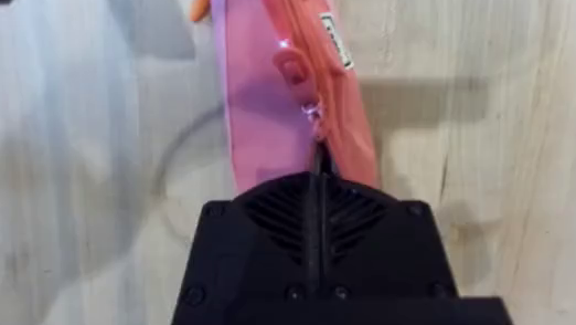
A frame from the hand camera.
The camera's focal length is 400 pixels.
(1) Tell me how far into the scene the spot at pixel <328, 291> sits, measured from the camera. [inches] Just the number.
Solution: 5.4
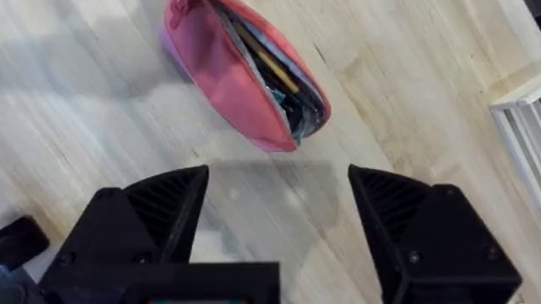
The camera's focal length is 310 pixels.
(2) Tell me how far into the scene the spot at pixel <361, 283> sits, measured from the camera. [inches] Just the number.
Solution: 17.0
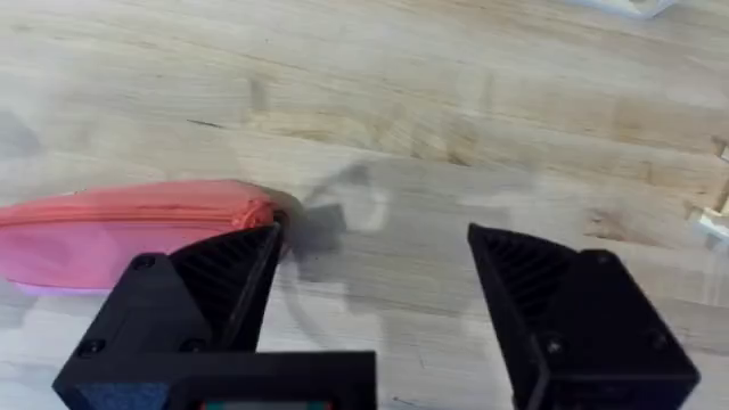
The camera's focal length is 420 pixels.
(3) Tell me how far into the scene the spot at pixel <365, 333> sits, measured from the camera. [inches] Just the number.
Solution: 14.7
